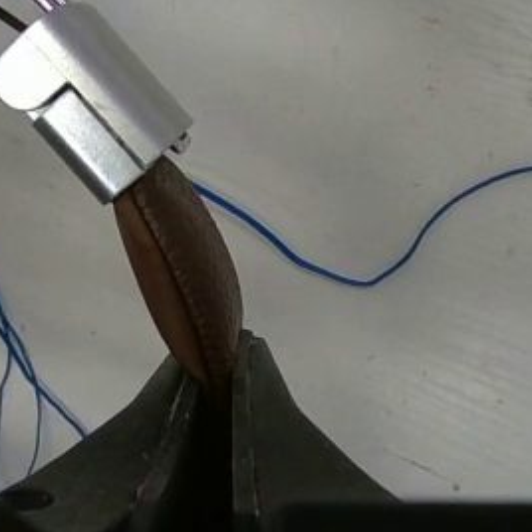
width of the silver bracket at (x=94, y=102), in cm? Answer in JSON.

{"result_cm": 1.8}

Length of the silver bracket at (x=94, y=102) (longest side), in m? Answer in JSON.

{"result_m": 0.025}

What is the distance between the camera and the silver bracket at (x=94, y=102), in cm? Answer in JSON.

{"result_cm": 10.8}

